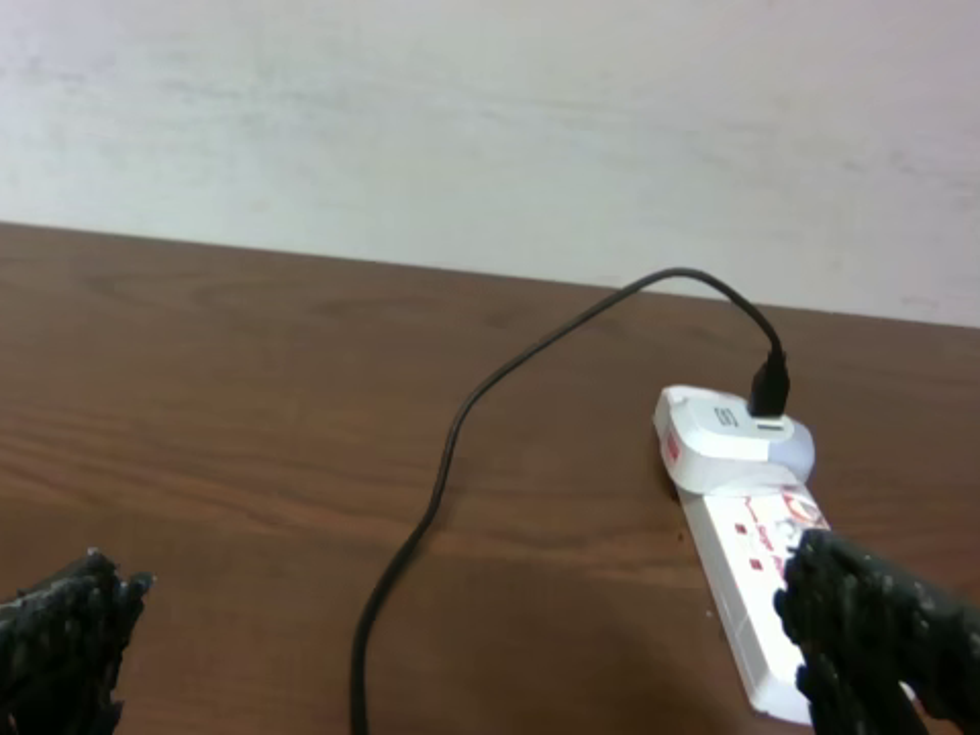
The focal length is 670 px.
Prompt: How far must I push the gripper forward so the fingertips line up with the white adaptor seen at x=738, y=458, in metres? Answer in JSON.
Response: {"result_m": 0.203}

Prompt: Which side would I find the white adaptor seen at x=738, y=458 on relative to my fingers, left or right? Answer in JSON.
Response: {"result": "right"}

